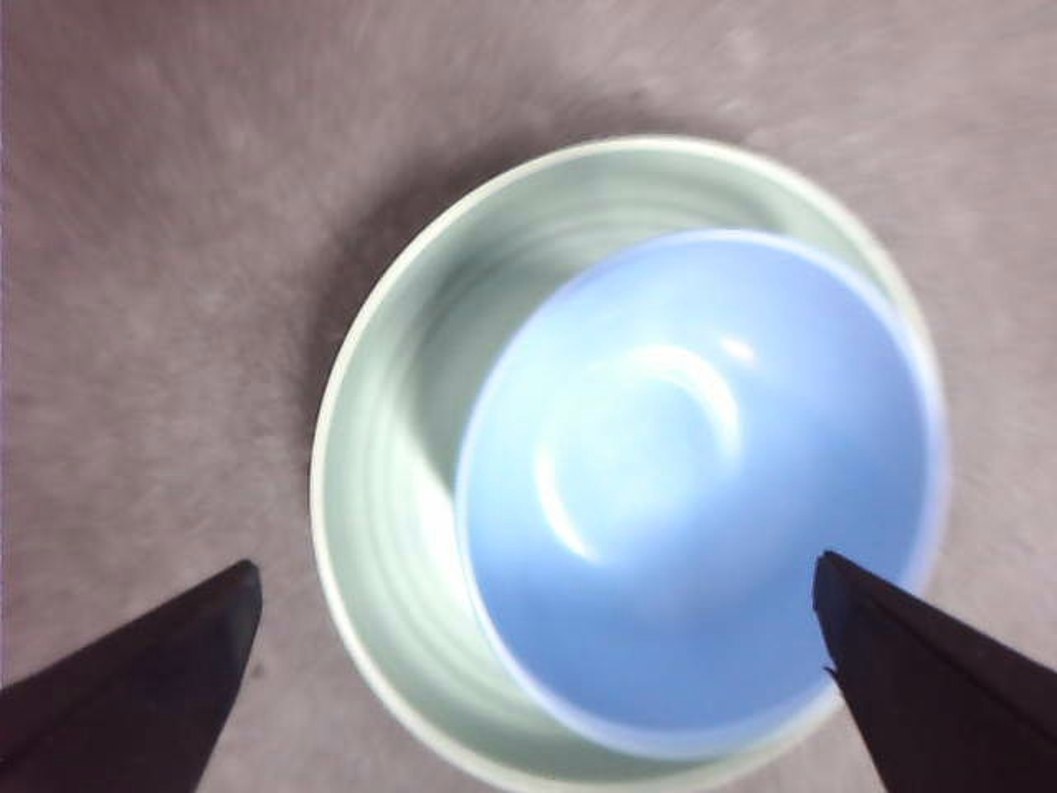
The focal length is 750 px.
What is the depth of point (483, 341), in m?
0.232
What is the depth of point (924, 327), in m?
0.271
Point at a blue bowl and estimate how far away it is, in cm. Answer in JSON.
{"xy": [714, 412], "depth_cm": 24.9}
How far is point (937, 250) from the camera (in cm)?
27.0
